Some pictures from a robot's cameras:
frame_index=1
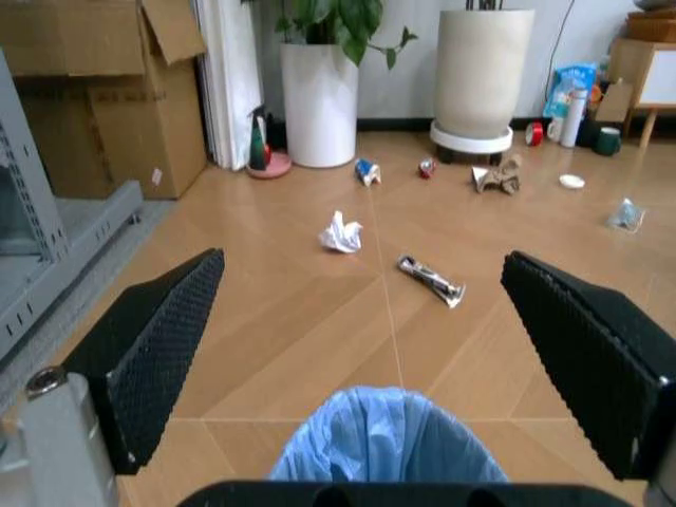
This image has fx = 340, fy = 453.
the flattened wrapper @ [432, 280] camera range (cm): 94.5
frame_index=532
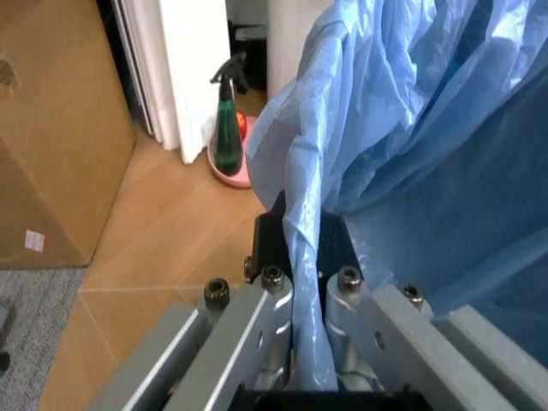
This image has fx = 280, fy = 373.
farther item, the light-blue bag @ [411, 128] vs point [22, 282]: point [22, 282]
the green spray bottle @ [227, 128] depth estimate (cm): 67.3
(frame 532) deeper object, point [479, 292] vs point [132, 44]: point [132, 44]
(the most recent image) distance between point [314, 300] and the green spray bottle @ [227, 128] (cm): 61.6
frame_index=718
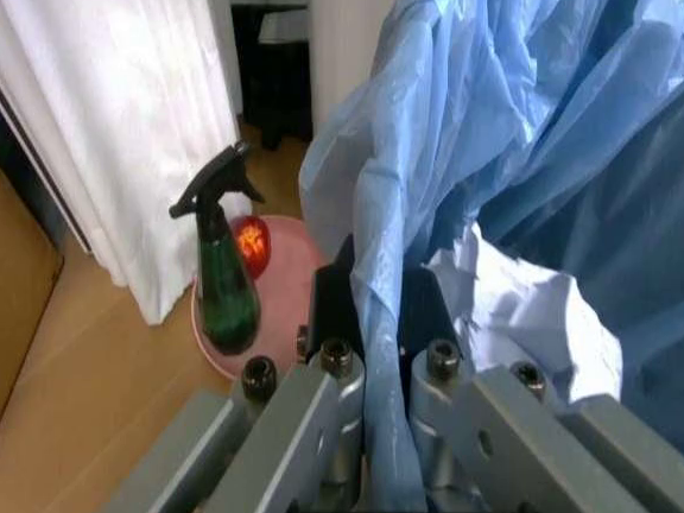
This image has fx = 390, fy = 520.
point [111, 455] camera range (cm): 46.0
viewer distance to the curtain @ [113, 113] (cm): 38.2
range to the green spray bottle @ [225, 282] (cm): 44.9
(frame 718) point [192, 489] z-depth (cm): 7.2
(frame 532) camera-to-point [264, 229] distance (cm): 11.9
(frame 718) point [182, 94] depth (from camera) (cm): 42.3
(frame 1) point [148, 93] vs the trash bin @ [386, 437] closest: trash bin @ [386, 437]
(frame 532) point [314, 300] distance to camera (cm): 9.3
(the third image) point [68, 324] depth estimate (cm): 53.3
